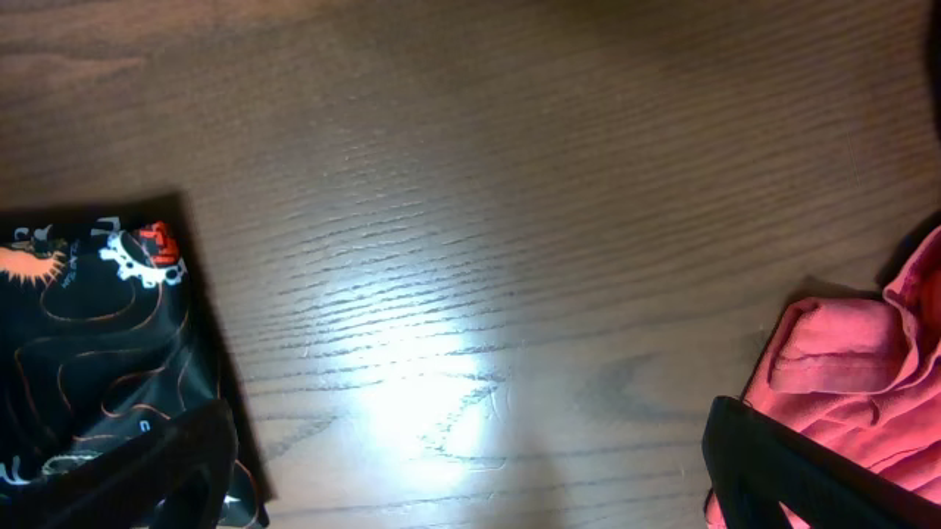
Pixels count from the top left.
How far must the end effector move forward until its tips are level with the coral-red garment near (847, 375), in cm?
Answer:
10.9
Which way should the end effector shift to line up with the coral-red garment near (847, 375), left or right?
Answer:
right
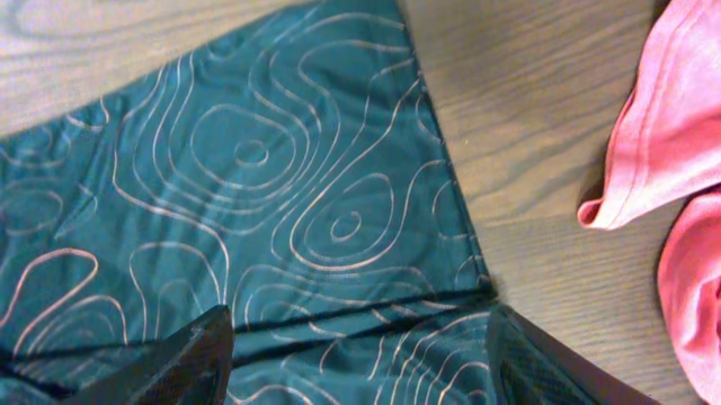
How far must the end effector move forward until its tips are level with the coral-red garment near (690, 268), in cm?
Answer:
10.6
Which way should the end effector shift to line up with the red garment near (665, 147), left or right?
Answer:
right
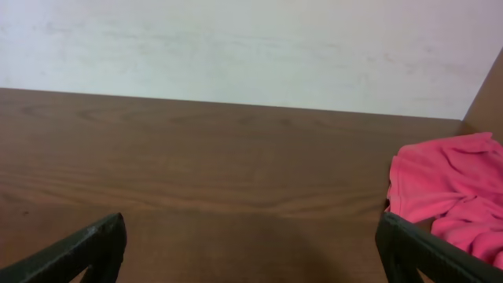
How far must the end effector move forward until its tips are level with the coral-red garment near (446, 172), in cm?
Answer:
27.9
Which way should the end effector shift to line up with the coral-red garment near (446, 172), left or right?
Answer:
right
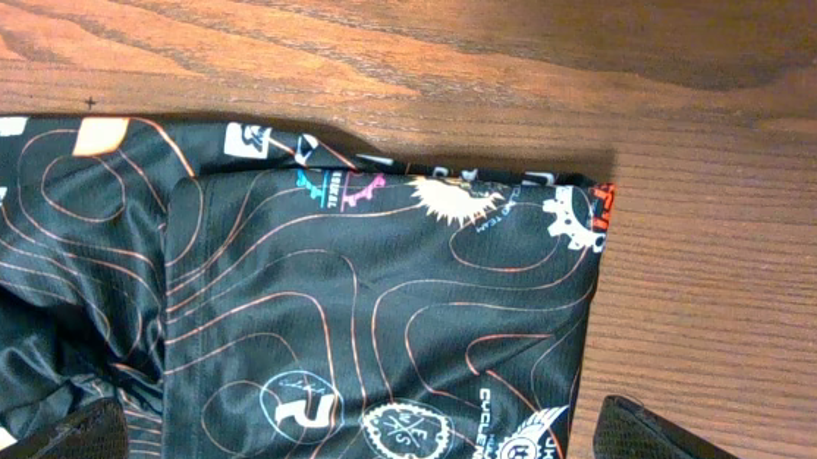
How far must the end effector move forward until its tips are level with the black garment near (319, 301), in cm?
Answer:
11.6
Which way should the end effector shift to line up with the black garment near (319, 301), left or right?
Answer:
left
